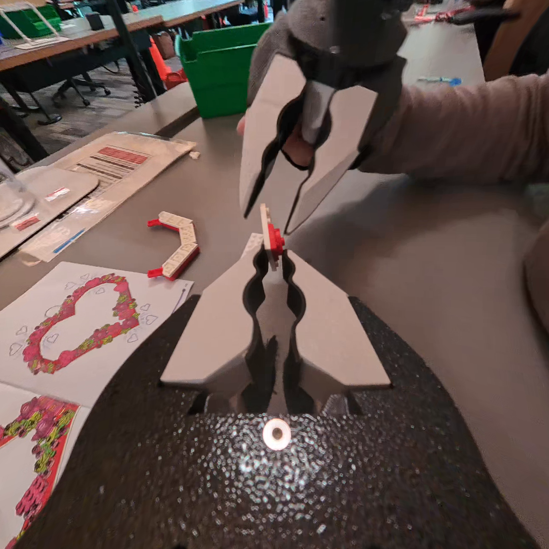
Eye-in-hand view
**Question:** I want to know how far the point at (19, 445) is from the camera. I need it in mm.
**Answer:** About 163 millimetres.

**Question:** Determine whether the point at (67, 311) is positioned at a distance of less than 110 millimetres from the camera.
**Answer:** No.

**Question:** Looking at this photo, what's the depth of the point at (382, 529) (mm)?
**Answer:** About 38 millimetres.

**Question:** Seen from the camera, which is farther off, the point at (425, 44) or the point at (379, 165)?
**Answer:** The point at (425, 44).

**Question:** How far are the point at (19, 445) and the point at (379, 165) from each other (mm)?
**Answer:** About 412 millimetres.

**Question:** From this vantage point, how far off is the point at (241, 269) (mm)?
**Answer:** About 112 millimetres.

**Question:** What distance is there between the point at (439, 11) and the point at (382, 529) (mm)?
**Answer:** About 1871 millimetres.

